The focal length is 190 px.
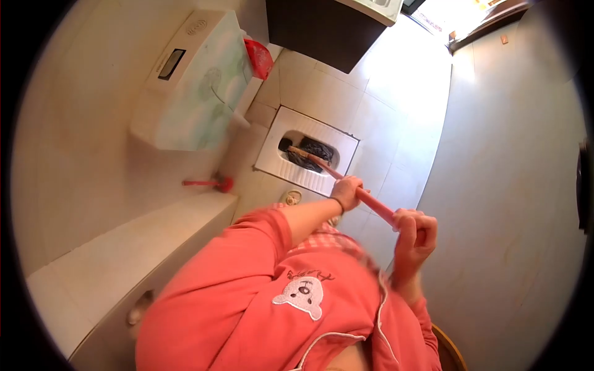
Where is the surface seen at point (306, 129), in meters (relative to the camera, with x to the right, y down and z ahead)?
(0.036, -0.393, 1.268)

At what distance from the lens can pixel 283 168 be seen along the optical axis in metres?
1.287

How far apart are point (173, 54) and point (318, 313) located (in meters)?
0.521

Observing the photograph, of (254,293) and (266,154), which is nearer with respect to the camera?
(254,293)

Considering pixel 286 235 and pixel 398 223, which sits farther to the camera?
pixel 286 235

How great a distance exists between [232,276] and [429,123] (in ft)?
5.900

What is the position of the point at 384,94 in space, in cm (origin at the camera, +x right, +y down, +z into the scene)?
(66.5, -73.3, 128.3)

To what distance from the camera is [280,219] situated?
1.045ft

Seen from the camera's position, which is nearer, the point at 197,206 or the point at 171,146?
the point at 171,146

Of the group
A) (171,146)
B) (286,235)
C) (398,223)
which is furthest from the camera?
(171,146)

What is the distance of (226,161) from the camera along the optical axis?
122.2 centimetres

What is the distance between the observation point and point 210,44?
11.76 inches

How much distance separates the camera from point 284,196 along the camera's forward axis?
4.246ft

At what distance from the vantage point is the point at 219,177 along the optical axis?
1099mm

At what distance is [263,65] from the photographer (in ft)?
2.072

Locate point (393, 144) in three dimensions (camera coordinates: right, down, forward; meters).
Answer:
(0.706, -0.326, 1.318)

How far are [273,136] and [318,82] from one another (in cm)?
52.8

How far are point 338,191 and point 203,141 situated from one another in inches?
17.23

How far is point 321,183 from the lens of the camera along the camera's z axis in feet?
4.323

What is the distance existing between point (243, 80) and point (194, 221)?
1.801 ft

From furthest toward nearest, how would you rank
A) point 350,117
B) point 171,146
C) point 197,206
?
point 350,117 → point 197,206 → point 171,146

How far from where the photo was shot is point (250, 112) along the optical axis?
3.981 ft

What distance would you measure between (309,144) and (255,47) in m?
0.867
